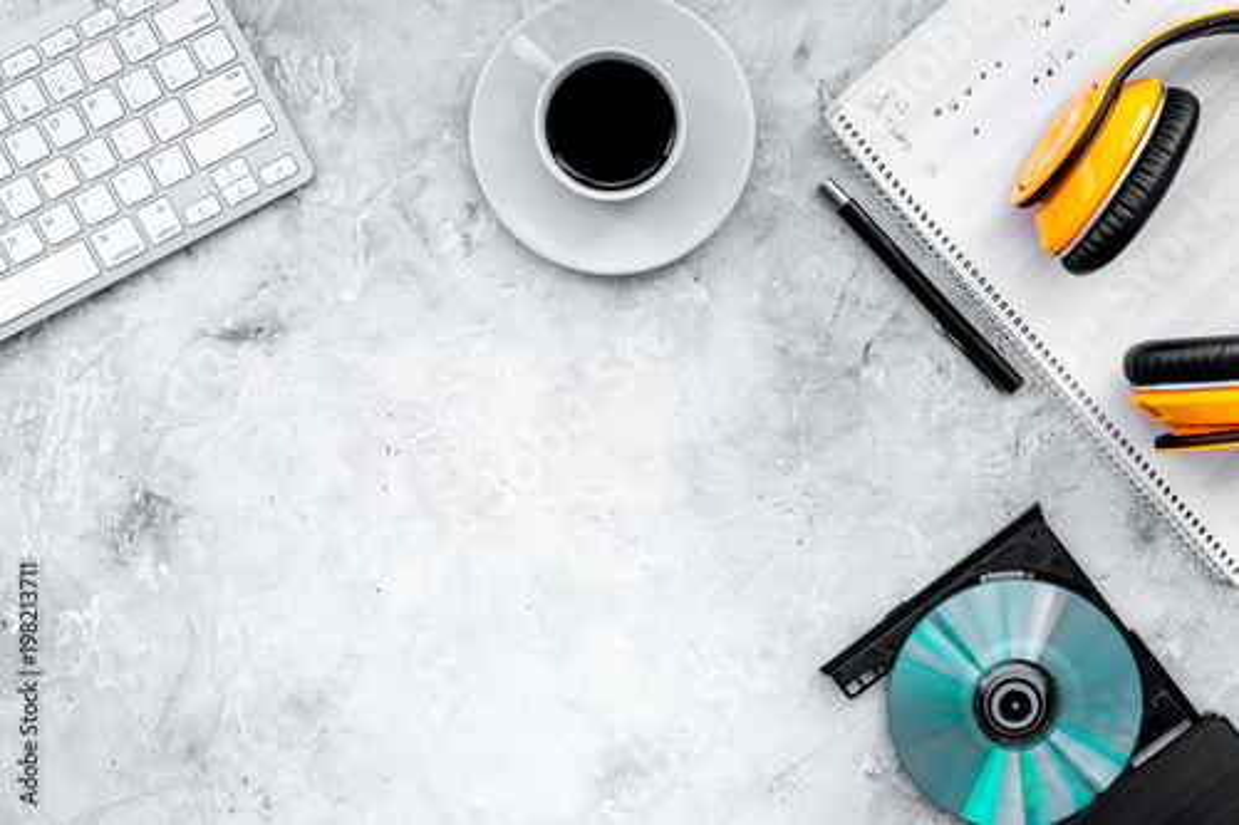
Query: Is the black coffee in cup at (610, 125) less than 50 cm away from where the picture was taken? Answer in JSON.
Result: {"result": false}
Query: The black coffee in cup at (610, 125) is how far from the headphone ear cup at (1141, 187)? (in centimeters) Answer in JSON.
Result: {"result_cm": 23.0}
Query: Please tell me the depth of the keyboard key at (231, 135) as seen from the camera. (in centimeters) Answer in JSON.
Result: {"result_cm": 71.0}
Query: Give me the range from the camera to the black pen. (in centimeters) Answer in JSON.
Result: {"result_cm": 72.5}
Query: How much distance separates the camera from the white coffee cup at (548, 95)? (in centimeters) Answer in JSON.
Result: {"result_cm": 68.0}
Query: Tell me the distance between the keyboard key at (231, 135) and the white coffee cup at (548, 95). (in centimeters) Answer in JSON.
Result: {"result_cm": 15.0}
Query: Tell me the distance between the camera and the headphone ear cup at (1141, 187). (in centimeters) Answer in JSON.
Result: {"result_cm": 65.9}
